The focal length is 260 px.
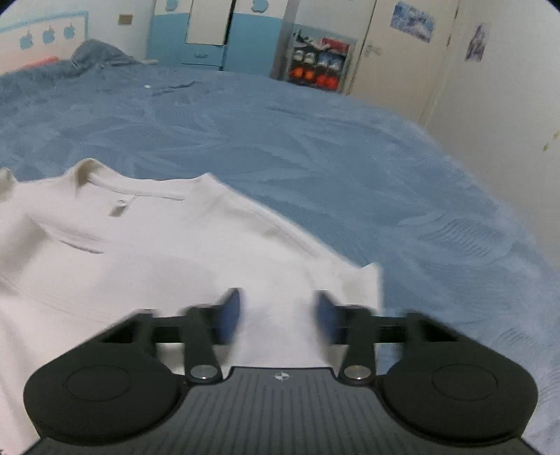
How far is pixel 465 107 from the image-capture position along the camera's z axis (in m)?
1.88

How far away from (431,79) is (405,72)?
368 mm

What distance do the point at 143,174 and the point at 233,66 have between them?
2.45 m

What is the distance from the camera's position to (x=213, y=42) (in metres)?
1.96

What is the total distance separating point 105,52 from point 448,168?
5.762 ft

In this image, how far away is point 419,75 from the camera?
2.50 meters

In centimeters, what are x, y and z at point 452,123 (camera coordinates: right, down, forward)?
(179.6, -126.1, 213.4)

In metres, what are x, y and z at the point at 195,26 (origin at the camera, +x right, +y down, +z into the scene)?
(-0.846, -2.136, 1.828)

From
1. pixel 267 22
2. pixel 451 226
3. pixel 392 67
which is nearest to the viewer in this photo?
pixel 451 226

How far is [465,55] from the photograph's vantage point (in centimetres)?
177.0

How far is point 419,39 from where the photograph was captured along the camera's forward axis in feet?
7.12

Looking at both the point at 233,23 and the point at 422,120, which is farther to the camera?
the point at 422,120

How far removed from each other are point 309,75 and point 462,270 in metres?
3.02

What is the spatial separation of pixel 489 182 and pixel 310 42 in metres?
2.36

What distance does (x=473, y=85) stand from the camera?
1706 millimetres

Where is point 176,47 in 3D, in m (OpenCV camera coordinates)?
(-1.062, -1.990, 1.973)

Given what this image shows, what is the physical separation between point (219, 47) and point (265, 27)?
489mm

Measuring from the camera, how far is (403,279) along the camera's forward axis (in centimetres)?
26.2

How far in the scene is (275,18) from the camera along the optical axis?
1794mm

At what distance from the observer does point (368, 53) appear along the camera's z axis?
8.048ft

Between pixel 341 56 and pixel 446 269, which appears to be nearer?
pixel 446 269

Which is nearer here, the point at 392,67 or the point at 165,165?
the point at 165,165

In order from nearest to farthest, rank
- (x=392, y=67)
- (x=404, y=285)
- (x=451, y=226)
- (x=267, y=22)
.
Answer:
(x=404, y=285) → (x=451, y=226) → (x=267, y=22) → (x=392, y=67)
